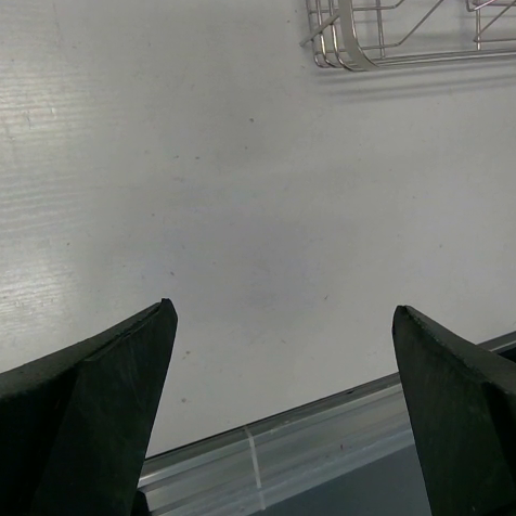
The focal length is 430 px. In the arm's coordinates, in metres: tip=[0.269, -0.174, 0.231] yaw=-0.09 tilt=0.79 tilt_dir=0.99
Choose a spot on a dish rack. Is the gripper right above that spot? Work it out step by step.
Dish rack: at (368, 39)
Where the gripper would land: (176, 231)
Gap right in the image ≈ 0.170 m
Gap up in the image ≈ 0.165 m
Image right, in the arm's axes = (cos(yaw), sin(yaw)) = (cos(-0.09), sin(-0.09)) = (0.996, -0.090)
Image up, in the arm's axes = (-sin(yaw), cos(yaw)) = (0.090, 0.996)
Move = gap right × image right + gap up × image up = 0.170 × (0.996, -0.090) + 0.165 × (0.090, 0.996) = (0.184, 0.149) m
New position = tip + move = (0.269, -0.174) + (0.184, 0.149) = (0.453, -0.025) m
Distance to move = √(0.184² + 0.149²) = 0.237 m
Lined up (within 0.02 m)? 0.237 ≥ 0.02, so no
